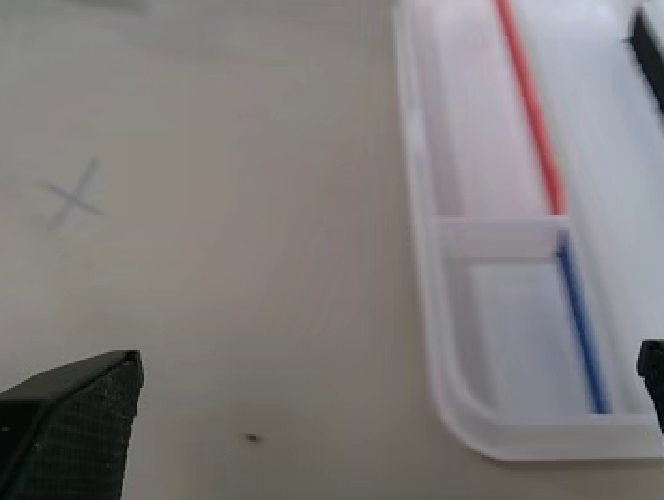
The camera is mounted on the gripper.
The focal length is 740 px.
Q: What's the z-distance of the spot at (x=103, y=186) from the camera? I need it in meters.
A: 0.24 m.
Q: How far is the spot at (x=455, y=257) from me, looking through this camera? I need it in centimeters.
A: 21 cm.
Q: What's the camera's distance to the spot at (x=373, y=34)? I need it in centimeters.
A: 28 cm.
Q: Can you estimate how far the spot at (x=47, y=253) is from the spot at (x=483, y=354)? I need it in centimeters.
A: 13 cm.
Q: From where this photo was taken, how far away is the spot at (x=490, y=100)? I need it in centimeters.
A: 26 cm.
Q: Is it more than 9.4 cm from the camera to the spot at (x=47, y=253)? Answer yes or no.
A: Yes.
